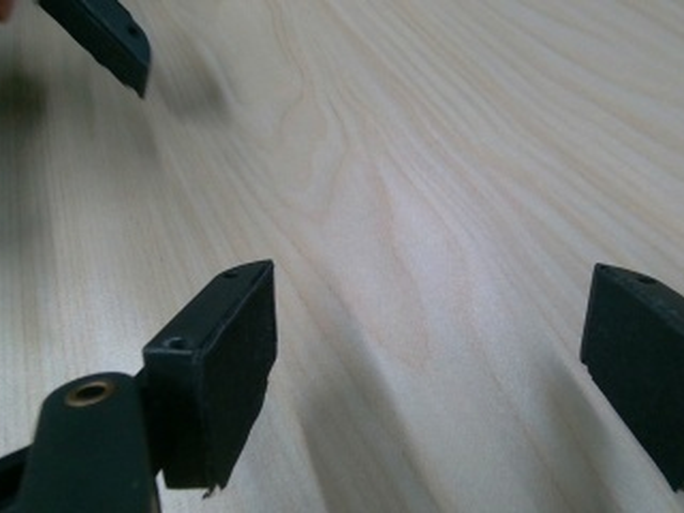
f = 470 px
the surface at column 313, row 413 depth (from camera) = 11.3 cm
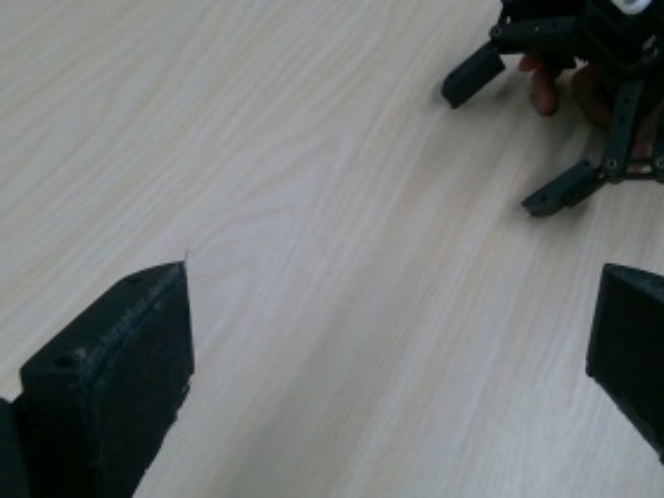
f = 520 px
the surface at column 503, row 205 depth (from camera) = 29.5 cm
